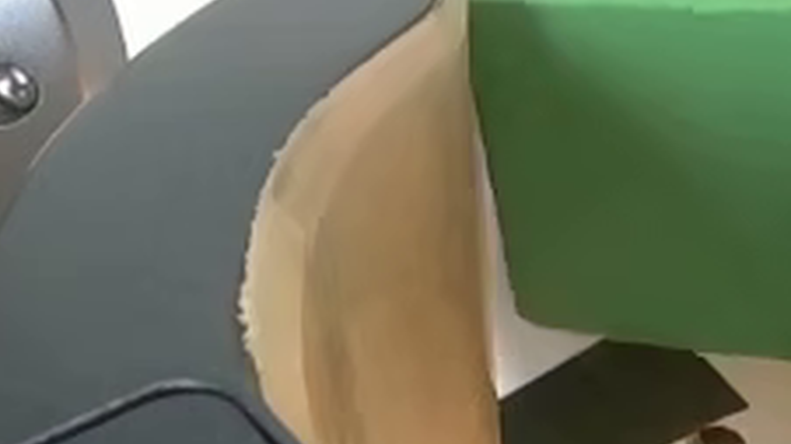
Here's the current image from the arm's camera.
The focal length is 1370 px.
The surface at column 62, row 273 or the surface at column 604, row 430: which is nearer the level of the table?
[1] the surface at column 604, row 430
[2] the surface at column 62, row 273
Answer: 1
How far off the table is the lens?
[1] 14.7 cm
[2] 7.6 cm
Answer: 1
